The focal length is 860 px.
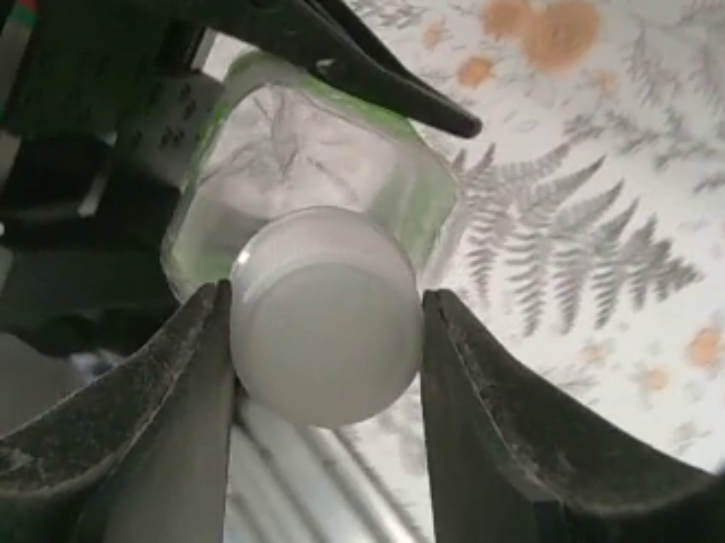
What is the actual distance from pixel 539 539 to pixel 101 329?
0.453 m

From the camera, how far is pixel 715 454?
38.4 cm

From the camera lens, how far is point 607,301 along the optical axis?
1.406 ft

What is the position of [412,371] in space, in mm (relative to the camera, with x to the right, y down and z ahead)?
(8, 16, 141)

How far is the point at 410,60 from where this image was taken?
543mm

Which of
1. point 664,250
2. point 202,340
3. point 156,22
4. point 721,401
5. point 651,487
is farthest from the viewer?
point 664,250

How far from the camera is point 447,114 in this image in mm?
236

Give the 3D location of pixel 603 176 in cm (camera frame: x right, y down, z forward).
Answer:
(12.4, -5.0, 44.6)

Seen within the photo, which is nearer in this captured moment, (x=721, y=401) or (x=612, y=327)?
(x=721, y=401)

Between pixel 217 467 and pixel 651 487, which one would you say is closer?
pixel 651 487

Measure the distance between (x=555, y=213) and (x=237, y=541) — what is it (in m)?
0.268

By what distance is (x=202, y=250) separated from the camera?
0.605 ft

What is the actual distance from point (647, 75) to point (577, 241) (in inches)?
3.75

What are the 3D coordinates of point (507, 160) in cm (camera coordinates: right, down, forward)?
(8.1, -6.3, 48.3)

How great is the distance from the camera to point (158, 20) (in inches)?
8.43

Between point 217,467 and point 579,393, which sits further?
point 579,393

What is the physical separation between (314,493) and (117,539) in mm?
445

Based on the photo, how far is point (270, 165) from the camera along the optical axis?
0.180m

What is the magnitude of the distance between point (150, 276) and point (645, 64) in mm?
321

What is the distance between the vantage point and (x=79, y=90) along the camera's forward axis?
20.2 centimetres

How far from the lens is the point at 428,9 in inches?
21.47

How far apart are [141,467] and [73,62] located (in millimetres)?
144

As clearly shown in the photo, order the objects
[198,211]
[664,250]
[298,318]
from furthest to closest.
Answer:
[664,250]
[198,211]
[298,318]
